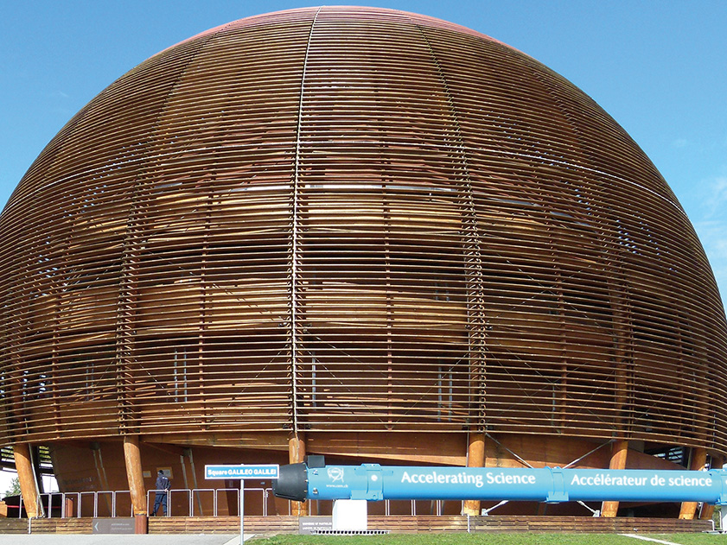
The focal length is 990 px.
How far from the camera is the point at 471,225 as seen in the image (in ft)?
70.6

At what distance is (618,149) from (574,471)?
10006 millimetres

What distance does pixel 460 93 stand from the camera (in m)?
24.0

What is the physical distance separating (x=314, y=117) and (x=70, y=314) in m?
7.11

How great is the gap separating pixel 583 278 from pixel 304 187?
660 cm

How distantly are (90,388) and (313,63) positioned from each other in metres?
9.56

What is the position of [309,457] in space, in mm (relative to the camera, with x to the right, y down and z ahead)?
(-974, 3359, 17912)

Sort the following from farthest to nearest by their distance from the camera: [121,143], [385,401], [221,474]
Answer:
1. [121,143]
2. [385,401]
3. [221,474]

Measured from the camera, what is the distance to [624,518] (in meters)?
21.3

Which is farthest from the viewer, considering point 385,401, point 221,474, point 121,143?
point 121,143

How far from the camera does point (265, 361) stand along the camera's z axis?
20822mm

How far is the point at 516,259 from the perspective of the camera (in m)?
21.6

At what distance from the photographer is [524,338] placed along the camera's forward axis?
2113 cm

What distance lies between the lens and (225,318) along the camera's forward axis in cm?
2075

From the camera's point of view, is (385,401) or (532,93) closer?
(385,401)

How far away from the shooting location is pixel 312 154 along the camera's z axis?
22067 millimetres

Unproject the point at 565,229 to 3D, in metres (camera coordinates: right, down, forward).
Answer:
(4.60, -0.98, 22.52)

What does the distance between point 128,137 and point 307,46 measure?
16.7 ft

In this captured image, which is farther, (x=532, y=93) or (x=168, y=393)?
(x=532, y=93)

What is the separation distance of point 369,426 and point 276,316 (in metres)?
2.98

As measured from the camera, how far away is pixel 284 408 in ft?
66.8

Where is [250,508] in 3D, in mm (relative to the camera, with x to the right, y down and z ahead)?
(-2532, 5276, 22036)

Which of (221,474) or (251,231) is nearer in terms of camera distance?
(221,474)
